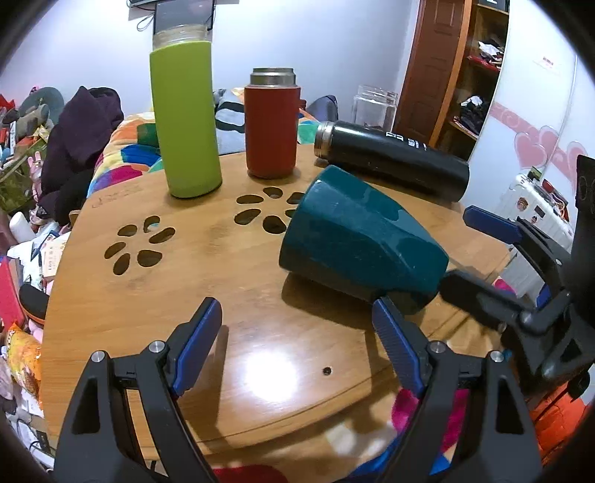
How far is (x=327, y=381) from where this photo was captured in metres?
0.110

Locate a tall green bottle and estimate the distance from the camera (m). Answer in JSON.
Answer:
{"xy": [184, 123], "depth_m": 0.174}

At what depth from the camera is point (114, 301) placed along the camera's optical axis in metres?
0.130

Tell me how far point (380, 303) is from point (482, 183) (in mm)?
1489

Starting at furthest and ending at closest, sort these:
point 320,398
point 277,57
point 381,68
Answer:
1. point 381,68
2. point 277,57
3. point 320,398

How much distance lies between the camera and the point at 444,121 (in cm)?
112.1

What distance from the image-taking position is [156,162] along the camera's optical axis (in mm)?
440

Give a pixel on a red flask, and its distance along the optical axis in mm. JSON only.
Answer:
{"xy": [272, 123], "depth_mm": 215}

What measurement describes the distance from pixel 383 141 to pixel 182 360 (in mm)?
289

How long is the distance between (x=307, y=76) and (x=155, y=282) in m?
1.992

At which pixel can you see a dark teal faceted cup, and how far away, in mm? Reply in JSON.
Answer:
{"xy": [356, 242], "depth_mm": 112}

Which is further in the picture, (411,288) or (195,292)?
(195,292)

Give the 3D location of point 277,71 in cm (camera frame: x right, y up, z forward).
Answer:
(-2.1, 17.1, 18.4)

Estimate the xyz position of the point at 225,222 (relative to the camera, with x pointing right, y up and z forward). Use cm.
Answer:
(-6.6, 1.6, 20.2)

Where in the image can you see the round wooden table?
(223,297)

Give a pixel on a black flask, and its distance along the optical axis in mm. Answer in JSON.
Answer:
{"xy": [390, 160], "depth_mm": 255}

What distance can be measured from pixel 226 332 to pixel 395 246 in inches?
4.32

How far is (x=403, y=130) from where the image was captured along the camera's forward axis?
83.33 inches

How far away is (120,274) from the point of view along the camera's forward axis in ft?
0.487

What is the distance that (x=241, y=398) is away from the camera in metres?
0.099

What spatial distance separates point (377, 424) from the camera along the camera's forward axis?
0.455ft
